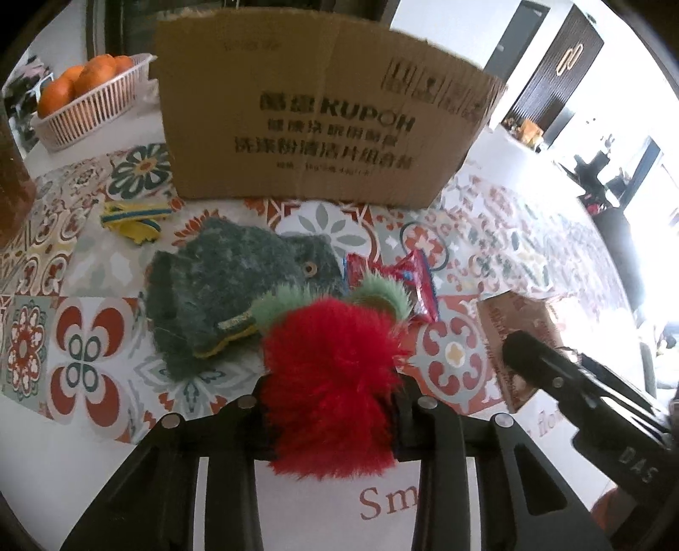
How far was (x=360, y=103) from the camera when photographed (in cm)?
13.2

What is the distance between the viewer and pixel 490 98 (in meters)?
0.122

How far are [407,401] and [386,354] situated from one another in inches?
0.73

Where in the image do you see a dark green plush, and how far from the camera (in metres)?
[224, 293], 0.130 metres

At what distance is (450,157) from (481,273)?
0.384 ft

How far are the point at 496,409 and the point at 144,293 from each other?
283 millimetres

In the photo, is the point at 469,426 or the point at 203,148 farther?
the point at 203,148

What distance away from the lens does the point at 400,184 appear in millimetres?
204

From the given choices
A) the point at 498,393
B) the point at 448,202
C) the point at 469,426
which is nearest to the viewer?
the point at 469,426

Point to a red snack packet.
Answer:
(407, 280)

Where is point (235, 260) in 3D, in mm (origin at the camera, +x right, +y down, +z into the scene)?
(-56, -16, 138)

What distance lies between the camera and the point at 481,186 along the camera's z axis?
0.314 meters

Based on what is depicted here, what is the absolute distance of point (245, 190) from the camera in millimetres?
188

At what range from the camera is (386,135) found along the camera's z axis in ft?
0.514

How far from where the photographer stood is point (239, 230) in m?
0.150

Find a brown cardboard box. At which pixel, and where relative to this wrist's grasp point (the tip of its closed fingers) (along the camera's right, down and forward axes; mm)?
[313,119], offset (-14, -142, 10)

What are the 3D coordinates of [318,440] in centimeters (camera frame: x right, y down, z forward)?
(-0.6, 4.6, 6.9)

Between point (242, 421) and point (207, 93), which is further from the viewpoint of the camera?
point (207, 93)

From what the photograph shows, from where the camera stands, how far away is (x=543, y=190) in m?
0.422

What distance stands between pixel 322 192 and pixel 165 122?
0.136 metres
